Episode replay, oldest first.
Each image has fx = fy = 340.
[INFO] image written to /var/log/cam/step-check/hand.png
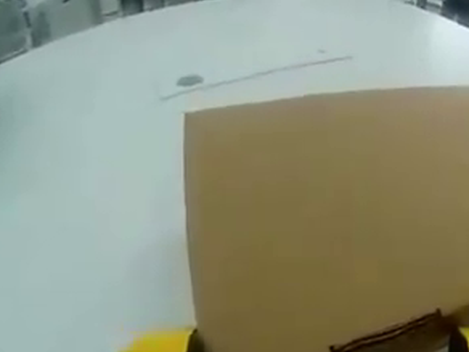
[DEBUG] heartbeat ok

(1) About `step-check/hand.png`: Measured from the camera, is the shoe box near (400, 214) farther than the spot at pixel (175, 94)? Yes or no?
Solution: no
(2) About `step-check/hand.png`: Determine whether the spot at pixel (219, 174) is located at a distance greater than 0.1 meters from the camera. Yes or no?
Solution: yes
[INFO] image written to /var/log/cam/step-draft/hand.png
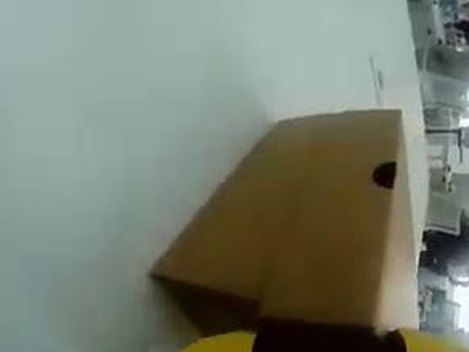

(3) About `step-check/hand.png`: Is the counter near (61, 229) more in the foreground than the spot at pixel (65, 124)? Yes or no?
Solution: yes
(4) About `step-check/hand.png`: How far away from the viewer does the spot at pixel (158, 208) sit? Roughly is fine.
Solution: It's roughly 0.28 meters from the lens.
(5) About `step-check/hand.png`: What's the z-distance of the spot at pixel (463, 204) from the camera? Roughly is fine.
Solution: I'd say 0.12 meters.
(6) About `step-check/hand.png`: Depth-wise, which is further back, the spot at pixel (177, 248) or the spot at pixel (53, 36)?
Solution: My answer is the spot at pixel (53, 36).
